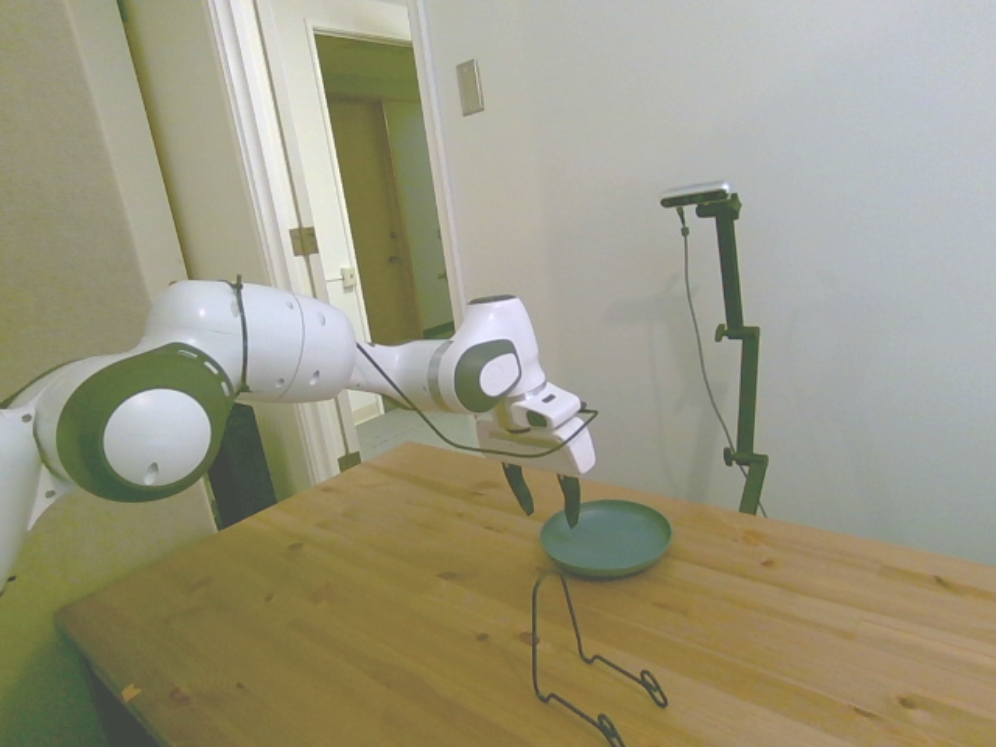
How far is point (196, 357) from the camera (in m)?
0.474
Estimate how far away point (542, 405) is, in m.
0.812
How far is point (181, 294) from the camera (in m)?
0.503
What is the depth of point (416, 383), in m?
0.775
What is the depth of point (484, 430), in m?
0.924
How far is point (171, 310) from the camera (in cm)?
49.7
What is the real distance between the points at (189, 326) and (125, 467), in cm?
13.2
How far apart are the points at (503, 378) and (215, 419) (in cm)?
37.4
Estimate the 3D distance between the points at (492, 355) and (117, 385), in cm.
41.4
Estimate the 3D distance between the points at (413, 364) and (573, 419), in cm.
22.4
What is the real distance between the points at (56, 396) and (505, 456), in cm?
58.8
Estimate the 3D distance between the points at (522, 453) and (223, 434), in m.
0.488
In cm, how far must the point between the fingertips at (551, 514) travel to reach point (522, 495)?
5.3
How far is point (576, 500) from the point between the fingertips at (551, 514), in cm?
6.3
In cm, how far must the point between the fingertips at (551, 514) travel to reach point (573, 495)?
7.2
